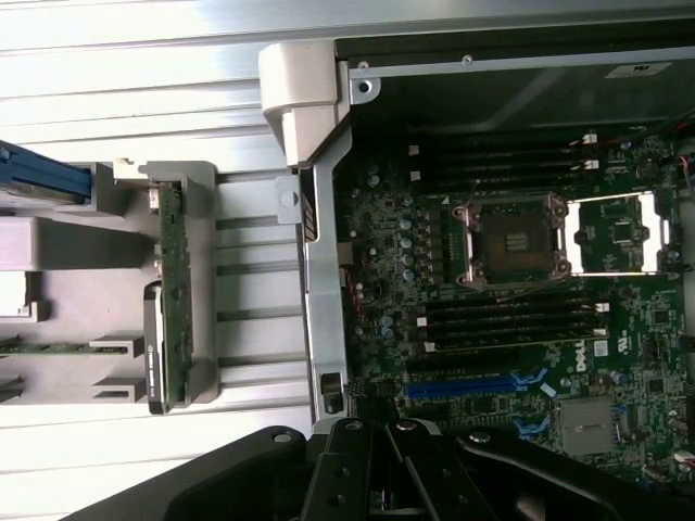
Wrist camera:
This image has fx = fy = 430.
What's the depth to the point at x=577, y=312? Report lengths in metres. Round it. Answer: 0.35 m.
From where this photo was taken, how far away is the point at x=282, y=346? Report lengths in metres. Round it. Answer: 0.37 m.
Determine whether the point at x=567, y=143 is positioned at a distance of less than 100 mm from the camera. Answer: No.
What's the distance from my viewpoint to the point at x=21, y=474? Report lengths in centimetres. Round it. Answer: 37 cm.
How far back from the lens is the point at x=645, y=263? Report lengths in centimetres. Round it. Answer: 31 cm.
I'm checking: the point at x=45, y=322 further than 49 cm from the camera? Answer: No.
